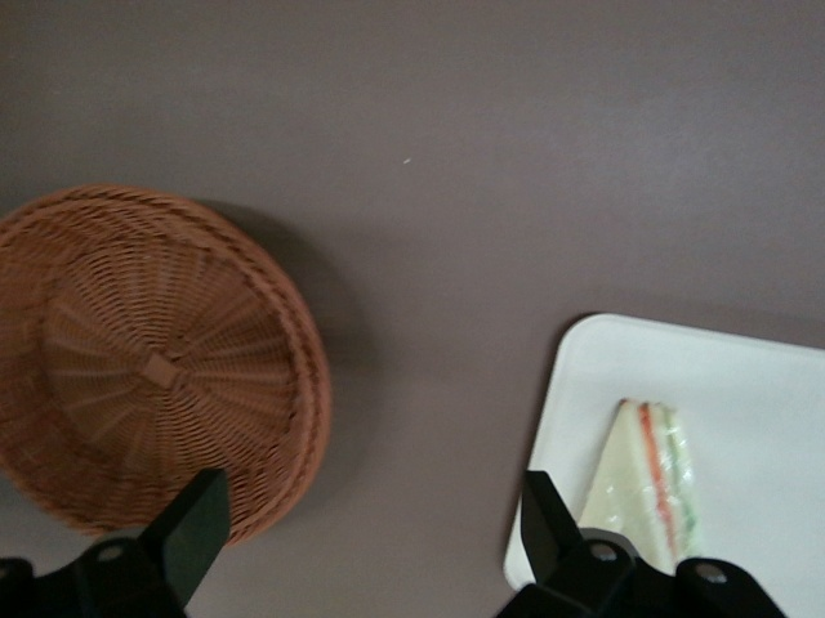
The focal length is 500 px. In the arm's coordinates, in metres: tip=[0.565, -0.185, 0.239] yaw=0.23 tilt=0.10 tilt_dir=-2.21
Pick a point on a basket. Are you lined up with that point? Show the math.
Basket: pixel (142, 375)
Going straight down, the gripper lands at: (421, 313)
Gap right in the image ≈ -0.227 m
Gap up in the image ≈ -0.050 m
Image right, in the arm's axes = (cos(yaw), sin(yaw)) = (cos(0.23), sin(0.23)) = (0.974, 0.228)
Image up, in the arm's axes = (-sin(yaw), cos(yaw)) = (-0.228, 0.974)
Move = gap right × image right + gap up × image up = -0.227 × (0.974, 0.228) + (-0.050) × (-0.228, 0.974) = (-0.210, -0.100) m
Goal = tip + move = (0.565, -0.185) + (-0.210, -0.100) = (0.355, -0.285) m
Length of the move = √((-0.210)² + (-0.100)²) = 0.233 m
Lined up (within 0.02 m)? 0.233 ≥ 0.02, so no
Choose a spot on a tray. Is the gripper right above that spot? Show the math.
Tray: pixel (761, 385)
Going straight down, the gripper lands at: (421, 313)
Gap right in the image ≈ 0.267 m
Gap up in the image ≈ -0.056 m
Image right, in the arm's axes = (cos(yaw), sin(yaw)) = (cos(0.23), sin(0.23)) = (0.974, 0.228)
Image up, in the arm's axes = (-sin(yaw), cos(yaw)) = (-0.228, 0.974)
Move = gap right × image right + gap up × image up = 0.267 × (0.974, 0.228) + (-0.056) × (-0.228, 0.974) = (0.273, 0.006) m
Goal = tip + move = (0.565, -0.185) + (0.273, 0.006) = (0.838, -0.179) m
Length of the move = √(0.273² + 0.006²) = 0.273 m
Lined up (within 0.02 m)? 0.273 ≥ 0.02, so no
